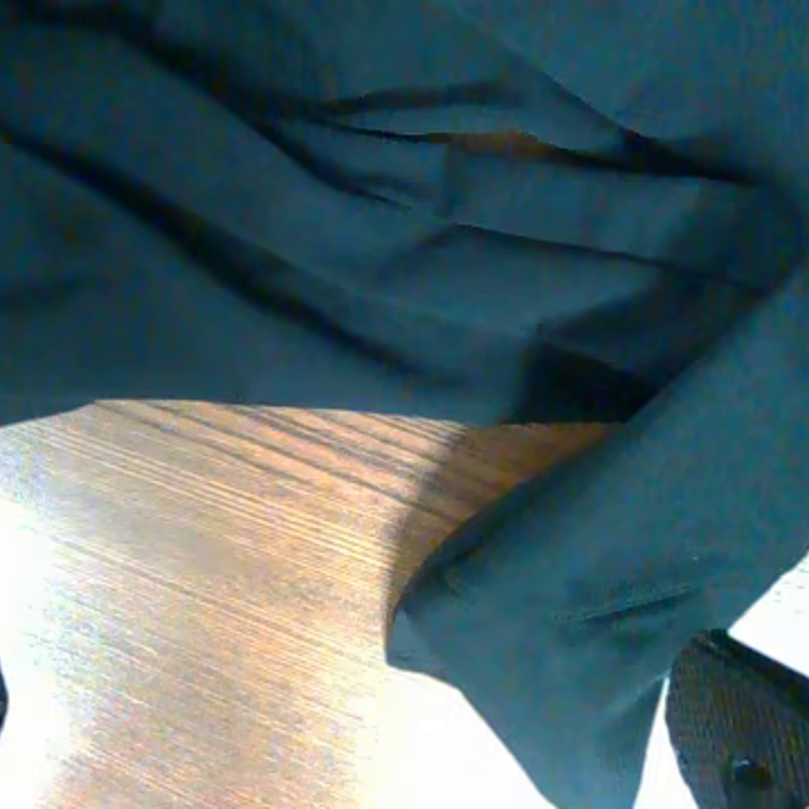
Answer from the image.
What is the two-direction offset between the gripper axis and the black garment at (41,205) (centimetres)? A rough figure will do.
left 12 cm; up 2 cm
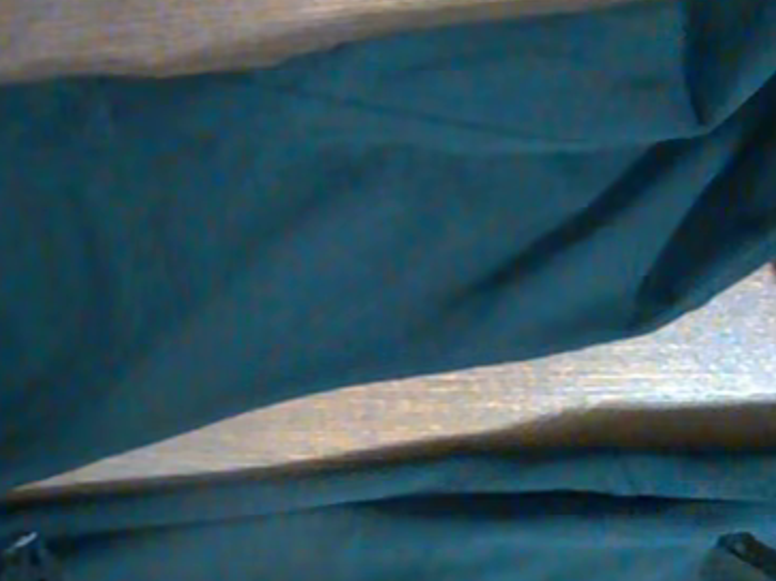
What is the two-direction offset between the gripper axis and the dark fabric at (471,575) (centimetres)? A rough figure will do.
right 4 cm; down 13 cm
